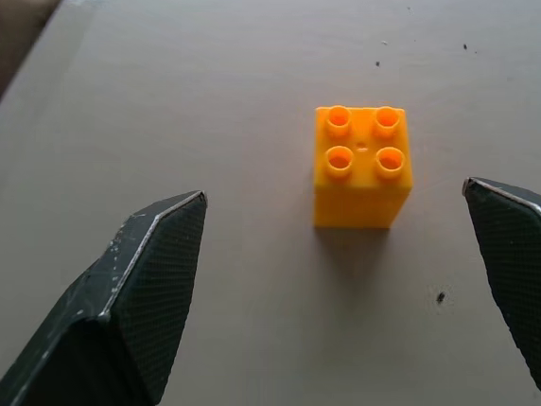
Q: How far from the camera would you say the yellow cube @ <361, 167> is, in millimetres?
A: 125 mm.
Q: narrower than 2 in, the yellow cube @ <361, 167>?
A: Yep.
